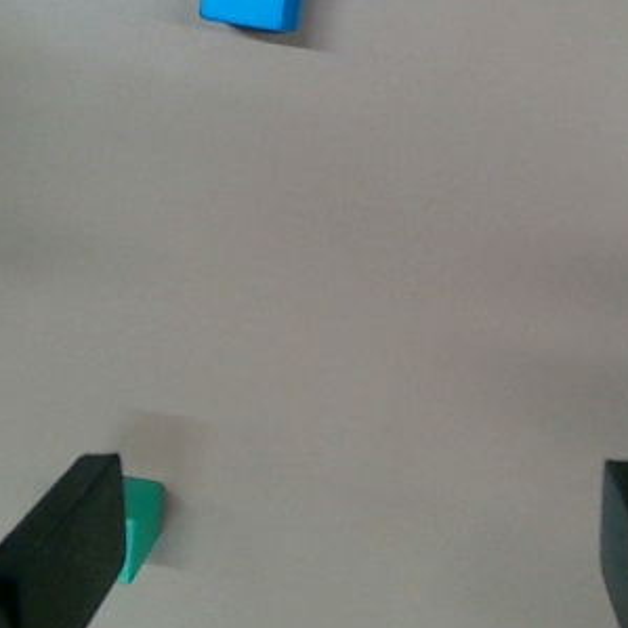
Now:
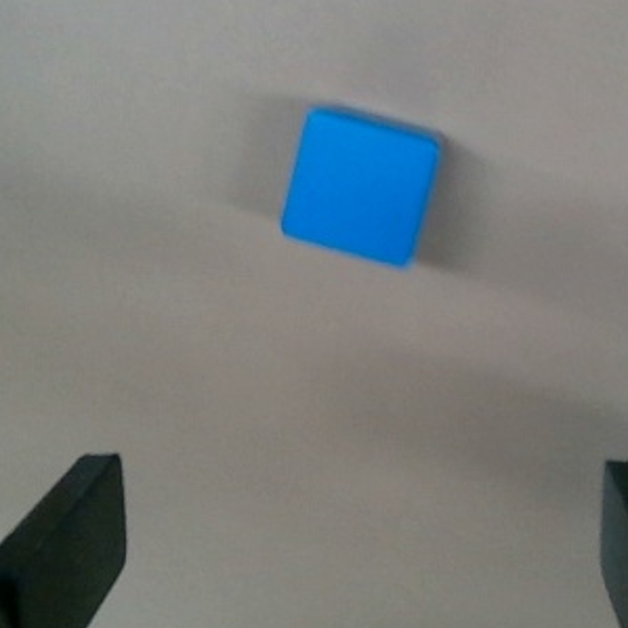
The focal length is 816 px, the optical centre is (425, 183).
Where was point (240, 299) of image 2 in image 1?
[187, 85]
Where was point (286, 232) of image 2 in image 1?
[203, 17]
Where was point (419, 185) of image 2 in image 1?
out of view
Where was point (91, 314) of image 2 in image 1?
[90, 108]
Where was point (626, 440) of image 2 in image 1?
[455, 152]
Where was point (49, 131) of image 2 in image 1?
out of view
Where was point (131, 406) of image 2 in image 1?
[124, 169]
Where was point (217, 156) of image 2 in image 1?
out of view
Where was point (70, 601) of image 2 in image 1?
on the gripper
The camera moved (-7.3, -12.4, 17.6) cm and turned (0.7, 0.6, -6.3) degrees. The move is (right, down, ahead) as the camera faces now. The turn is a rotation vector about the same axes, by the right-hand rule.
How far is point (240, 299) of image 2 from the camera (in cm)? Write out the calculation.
Match in image 1: (187, 85)
Lens distortion: small
Without the rotation = (187, 85) rotated by (-0.7, -0.6, 6.3) degrees = (190, 69)
Disparity in y = 69 - 299 = -230 px
Pixels from centre = 69 - 183 = -114 px
Depth = (focal length × move down - pixels from centre × move ahead) / disparity = (816 × (-12.4) - (-114) × 17.6) / (-230) = (-10118.4 - (-2006.4)) / (-230) = -8112 / (-230) = 35.3 cm
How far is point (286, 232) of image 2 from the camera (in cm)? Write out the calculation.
Match in image 1: (203, 17)
Lens distortion: small
Without the rotation = (203, 17) rotated by (-0.7, -0.6, 6.3) degrees = (213, 3)
Disparity in y = 3 - 232 = -229 px
Pixels from centre = 3 - 183 = -180 px
Depth = (focal length × move down - pixels from centre × move ahead) / disparity = (816 × (-12.4) - (-180) × 17.6) / (-229) = (-10118.4 - (-3168)) / (-229) = -6950.4 / (-229) = 30.4 cm
